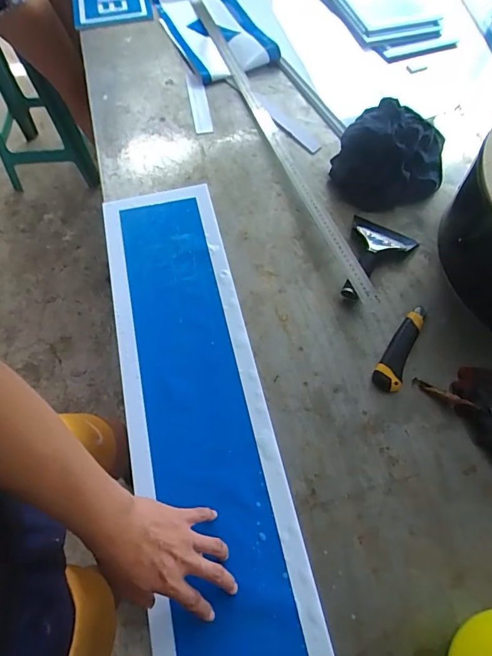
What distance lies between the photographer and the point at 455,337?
68.2 cm

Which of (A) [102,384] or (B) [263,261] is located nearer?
(B) [263,261]

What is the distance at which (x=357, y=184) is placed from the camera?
0.80m

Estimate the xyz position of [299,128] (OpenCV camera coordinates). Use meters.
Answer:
(0.113, -0.422, 0.899)

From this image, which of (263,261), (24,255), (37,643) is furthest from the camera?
(24,255)

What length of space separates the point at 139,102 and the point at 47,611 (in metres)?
0.92

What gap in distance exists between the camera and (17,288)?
158.3 centimetres

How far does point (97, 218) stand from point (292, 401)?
1.37m

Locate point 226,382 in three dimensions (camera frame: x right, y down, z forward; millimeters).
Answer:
(-29, 81, 631)

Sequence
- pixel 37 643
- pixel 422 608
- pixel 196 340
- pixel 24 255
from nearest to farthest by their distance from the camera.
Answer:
1. pixel 37 643
2. pixel 422 608
3. pixel 196 340
4. pixel 24 255

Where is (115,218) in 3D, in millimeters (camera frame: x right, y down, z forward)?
(-242, -204, 788)

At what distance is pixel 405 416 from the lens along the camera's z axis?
1.992 ft

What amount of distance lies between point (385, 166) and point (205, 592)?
734 mm

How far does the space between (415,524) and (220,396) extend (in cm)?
30.5

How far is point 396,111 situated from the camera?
2.478ft

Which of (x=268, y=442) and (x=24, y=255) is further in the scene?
(x=24, y=255)

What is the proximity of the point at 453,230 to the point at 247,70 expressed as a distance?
63.5 centimetres

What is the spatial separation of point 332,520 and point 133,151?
0.76 m

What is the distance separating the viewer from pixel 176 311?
2.278ft

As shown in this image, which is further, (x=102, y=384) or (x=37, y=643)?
(x=102, y=384)

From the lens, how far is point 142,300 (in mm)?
713

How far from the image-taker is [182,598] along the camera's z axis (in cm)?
45.5

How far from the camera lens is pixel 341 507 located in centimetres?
55.4
